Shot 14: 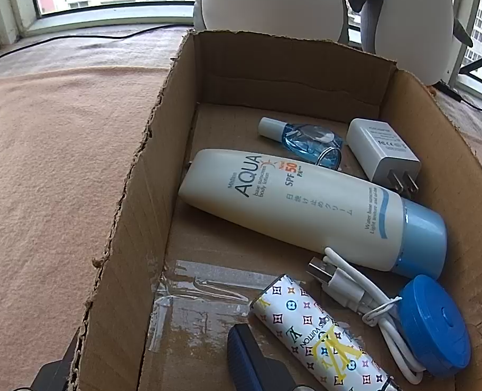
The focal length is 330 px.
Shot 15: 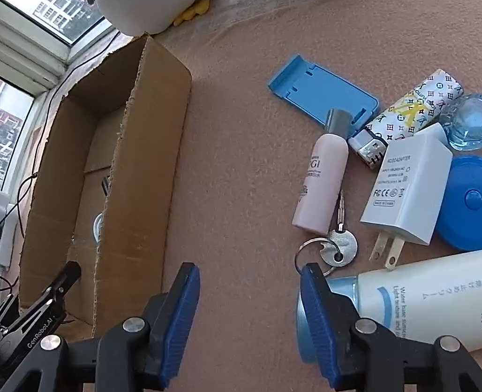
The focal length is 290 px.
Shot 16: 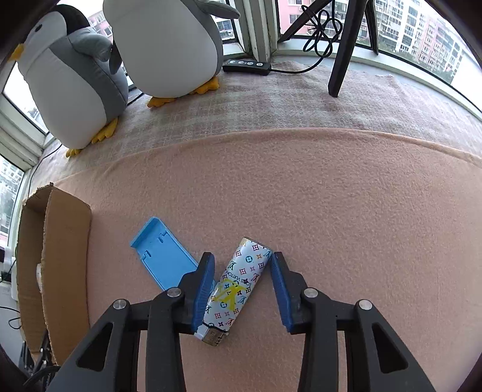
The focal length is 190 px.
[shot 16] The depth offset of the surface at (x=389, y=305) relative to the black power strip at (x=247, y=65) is -10.1 centimeters.
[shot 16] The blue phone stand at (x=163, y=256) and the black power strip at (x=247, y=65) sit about 25.0 centimeters from each other.
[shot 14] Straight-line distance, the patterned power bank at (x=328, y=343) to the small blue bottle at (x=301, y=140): 12.6 centimeters.
